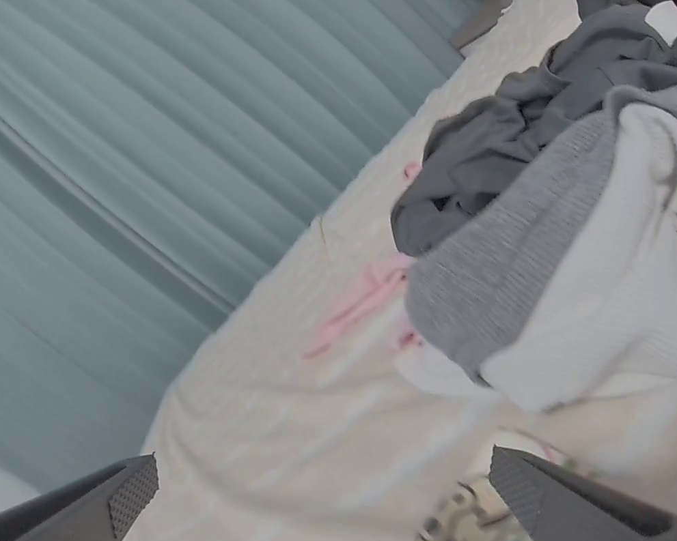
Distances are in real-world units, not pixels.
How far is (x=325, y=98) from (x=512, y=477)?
1247mm

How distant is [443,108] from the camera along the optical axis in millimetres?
696

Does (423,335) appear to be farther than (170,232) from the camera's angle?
No

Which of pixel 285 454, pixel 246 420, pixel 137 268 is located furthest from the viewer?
pixel 137 268

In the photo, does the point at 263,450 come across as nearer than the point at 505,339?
No

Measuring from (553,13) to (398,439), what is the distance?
77.3cm

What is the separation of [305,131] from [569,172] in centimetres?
111.9

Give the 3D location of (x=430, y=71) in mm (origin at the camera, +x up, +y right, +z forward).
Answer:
(733, 346, 1195)

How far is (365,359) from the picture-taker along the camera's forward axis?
323mm

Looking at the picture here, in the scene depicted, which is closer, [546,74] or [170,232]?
[546,74]

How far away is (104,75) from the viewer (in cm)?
97.5

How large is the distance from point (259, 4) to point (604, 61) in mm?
1245

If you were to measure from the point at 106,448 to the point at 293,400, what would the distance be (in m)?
1.615

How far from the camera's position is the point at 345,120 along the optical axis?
3.855 ft

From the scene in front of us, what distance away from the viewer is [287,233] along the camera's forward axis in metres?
1.235

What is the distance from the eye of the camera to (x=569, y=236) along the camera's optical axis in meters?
0.139

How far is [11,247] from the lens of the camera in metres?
1.054

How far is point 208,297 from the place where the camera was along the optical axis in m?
1.238

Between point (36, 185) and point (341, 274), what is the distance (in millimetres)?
1265

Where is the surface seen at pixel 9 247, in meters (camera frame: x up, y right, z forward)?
(0.101, -1.286, 1.053)

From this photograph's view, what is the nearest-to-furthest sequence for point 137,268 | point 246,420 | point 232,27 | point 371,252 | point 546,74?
point 546,74 < point 246,420 < point 371,252 < point 232,27 < point 137,268

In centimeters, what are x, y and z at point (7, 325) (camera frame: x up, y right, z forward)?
(-22.6, -140.6, 112.3)

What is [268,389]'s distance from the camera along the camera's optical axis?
44.2 cm
